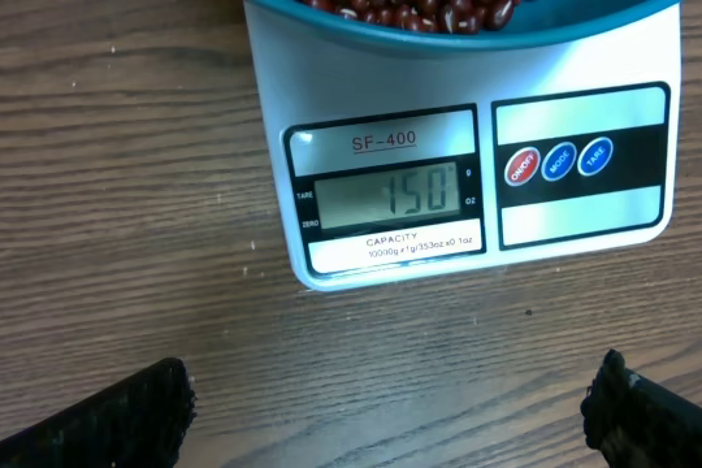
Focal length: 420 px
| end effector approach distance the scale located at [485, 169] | 0.08 meters |
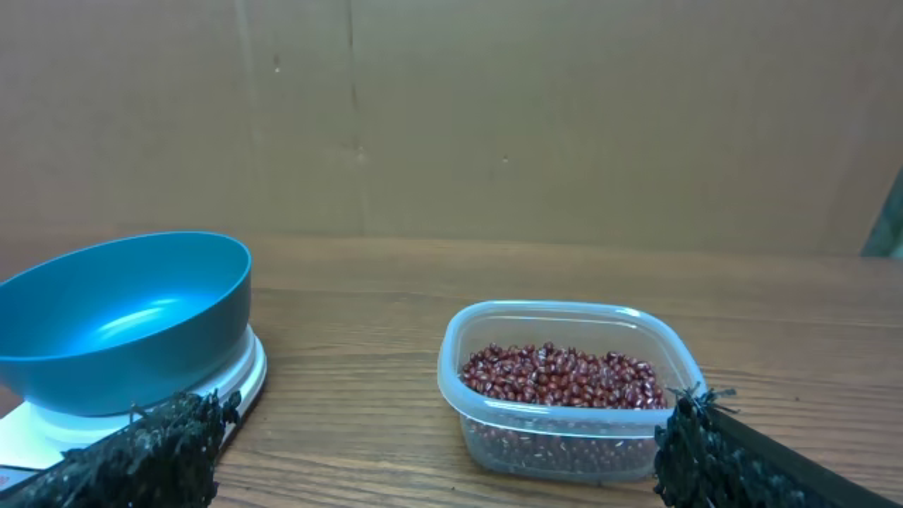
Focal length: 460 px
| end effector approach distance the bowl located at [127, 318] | 0.24 meters |
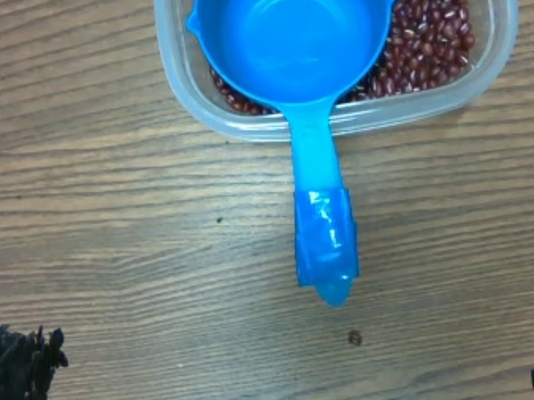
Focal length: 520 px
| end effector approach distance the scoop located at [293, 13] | 0.21 meters |
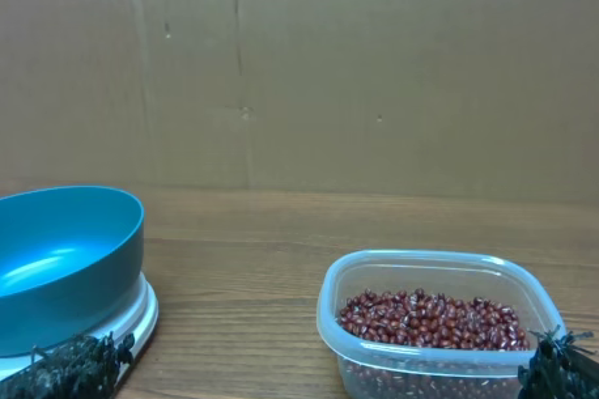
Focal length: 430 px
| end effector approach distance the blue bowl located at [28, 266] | 0.24 meters |
